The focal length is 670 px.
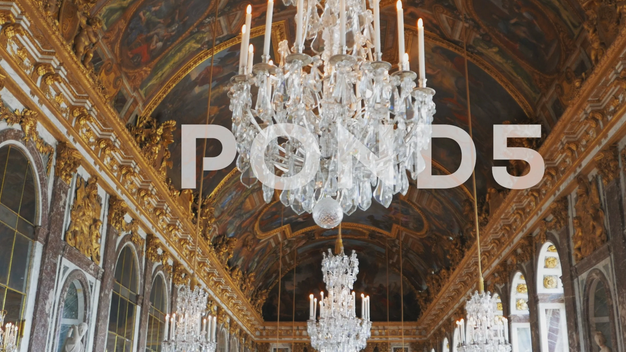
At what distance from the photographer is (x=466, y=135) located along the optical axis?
17.4 m

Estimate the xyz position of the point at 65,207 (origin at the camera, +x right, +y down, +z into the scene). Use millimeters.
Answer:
(-3847, 494, 10825)

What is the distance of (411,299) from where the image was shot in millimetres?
33796

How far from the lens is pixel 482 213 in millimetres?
18458

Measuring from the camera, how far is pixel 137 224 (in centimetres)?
1460

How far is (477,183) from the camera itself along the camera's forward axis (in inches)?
732

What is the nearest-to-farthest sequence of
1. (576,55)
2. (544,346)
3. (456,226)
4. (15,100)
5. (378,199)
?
1. (378,199)
2. (15,100)
3. (576,55)
4. (544,346)
5. (456,226)

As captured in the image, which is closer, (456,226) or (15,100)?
(15,100)

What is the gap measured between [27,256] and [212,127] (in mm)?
8158

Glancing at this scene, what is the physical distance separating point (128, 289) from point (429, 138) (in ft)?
29.7

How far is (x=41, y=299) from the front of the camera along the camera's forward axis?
31.9ft

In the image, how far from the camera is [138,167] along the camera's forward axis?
1384 centimetres

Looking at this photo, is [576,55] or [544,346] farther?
[544,346]

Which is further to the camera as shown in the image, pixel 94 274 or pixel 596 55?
pixel 94 274

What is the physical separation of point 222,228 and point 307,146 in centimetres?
1672

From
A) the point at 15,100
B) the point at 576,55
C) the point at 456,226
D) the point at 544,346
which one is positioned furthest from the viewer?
the point at 456,226

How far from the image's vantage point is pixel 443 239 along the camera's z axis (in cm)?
2487

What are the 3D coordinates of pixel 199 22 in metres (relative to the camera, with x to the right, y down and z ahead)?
(-2.28, -3.09, 13.65)

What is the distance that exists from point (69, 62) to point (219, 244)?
529 inches

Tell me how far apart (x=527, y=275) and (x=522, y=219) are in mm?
1314

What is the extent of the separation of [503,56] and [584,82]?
3.52 m

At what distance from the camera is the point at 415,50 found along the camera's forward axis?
1558 centimetres

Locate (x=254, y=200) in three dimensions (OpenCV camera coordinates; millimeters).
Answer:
(-2026, 860, 23719)
